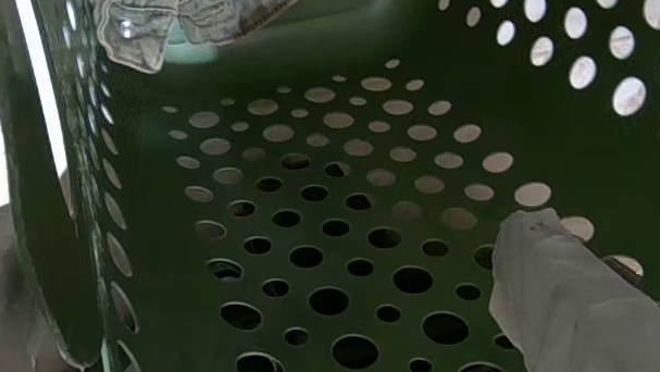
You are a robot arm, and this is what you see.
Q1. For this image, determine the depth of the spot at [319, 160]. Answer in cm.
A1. 35 cm

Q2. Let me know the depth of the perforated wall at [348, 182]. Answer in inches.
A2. 13 in

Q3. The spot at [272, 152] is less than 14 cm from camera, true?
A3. no

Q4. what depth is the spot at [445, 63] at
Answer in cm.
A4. 41 cm

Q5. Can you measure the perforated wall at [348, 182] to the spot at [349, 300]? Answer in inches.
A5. 3 in

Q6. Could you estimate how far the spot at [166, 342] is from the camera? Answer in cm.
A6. 23 cm

